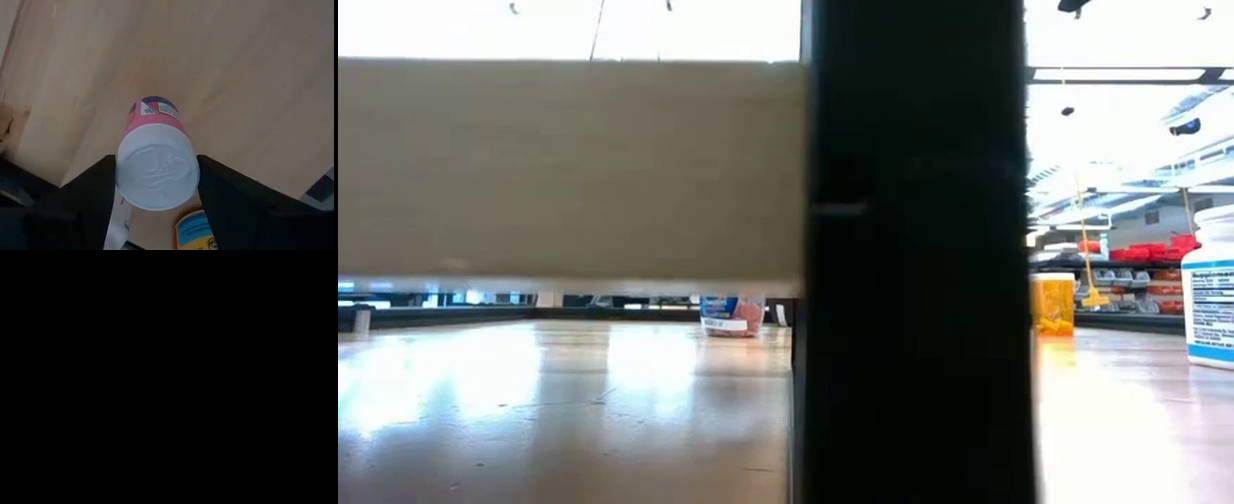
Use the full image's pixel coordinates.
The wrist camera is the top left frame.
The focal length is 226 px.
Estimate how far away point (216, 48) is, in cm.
16.8
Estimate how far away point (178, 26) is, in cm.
16.5
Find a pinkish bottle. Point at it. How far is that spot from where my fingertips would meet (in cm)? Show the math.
Where the fingertips would meet: at (158, 166), depth ~ 11.0 cm
Pinkish bottle: at (156, 167), depth ~ 9.4 cm
Ahead = object depth - fingertip depth = 9.4 - 11.0 = -1.6 cm
Right of the fingertips ~ -0.2 cm
Down from the fingertips ~ -0.2 cm
Total distance = sqrt(ahead**2 + right**2 + down**2) = sqrt((-1.6)**2 + (-0.2)**2 + (-0.2)**2) = 1.6 cm
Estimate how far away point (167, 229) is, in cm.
23.1
